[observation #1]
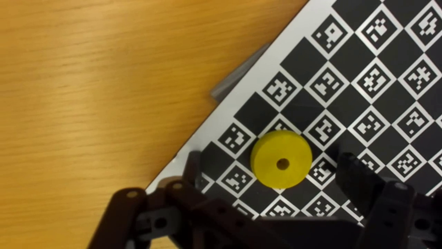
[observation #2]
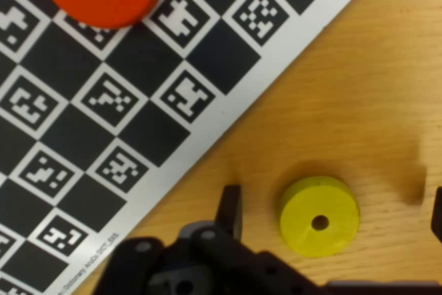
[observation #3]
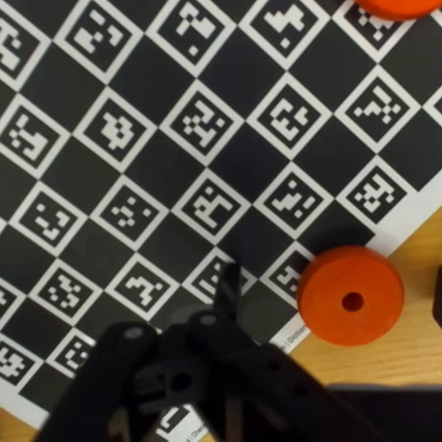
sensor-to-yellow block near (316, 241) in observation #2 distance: 16.2 cm
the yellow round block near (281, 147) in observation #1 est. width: 3.7 cm
